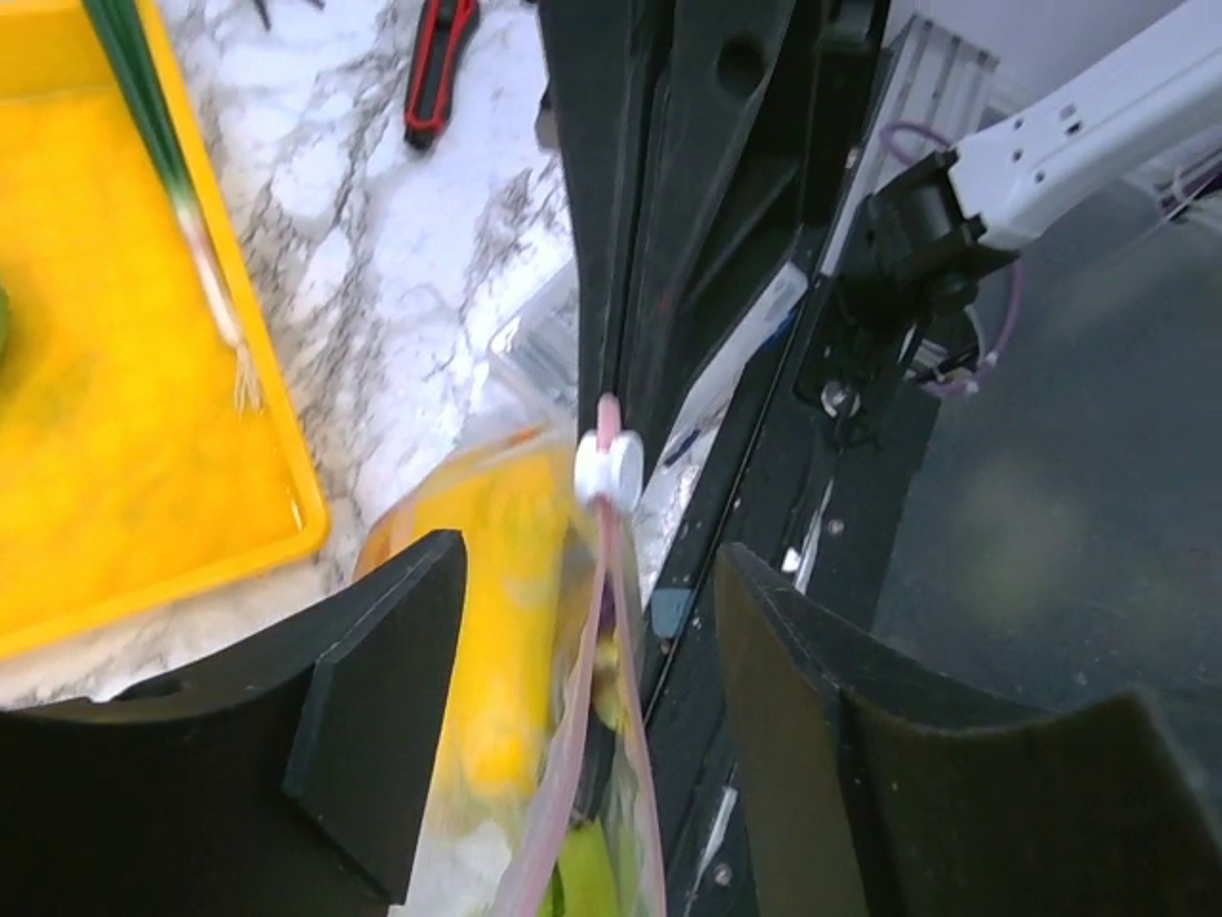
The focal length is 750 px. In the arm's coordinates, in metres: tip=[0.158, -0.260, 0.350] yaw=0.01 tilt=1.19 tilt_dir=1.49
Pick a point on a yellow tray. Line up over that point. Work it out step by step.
Yellow tray: at (149, 495)
Where the gripper would land: (584, 561)
Error right in the image ≈ -0.205 m
Error up in the image ≈ 0.091 m
Image right, in the arm's axes = (cos(yaw), sin(yaw)) = (cos(0.01), sin(0.01)) = (1.000, 0.010)
Image up, in the arm's axes = (-sin(yaw), cos(yaw)) = (-0.010, 1.000)
Move = error right × image right + error up × image up = -0.205 × (1.000, 0.010) + 0.091 × (-0.010, 1.000) = (-0.206, 0.089) m
New position = tip + move = (0.158, -0.260) + (-0.206, 0.089) = (-0.048, -0.171) m
Length of the move = √((-0.206)² + 0.089²) = 0.224 m
Lined up before the move (within 0.02 m)? 0.224 ≥ 0.02, so no
